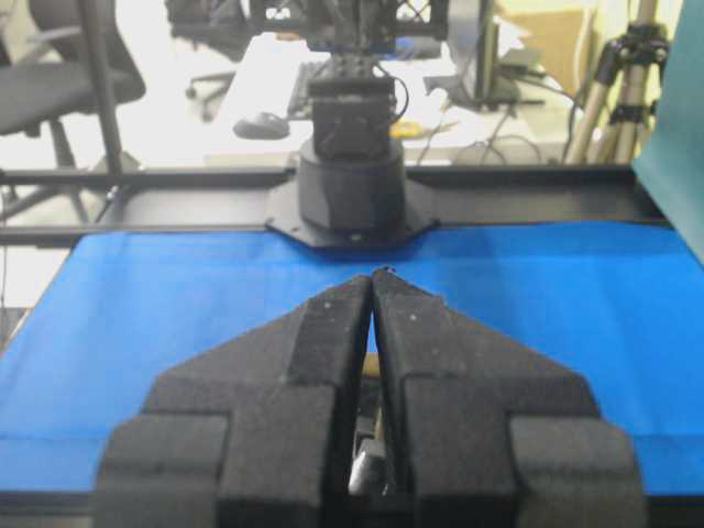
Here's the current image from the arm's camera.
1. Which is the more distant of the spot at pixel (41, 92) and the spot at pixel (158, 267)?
The spot at pixel (41, 92)
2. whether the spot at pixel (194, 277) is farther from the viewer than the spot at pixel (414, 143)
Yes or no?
No
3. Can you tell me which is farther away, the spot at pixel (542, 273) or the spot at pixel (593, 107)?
The spot at pixel (593, 107)
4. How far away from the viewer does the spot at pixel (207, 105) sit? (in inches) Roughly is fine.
129 inches
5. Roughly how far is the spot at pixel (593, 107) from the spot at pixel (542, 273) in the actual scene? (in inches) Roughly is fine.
17 inches
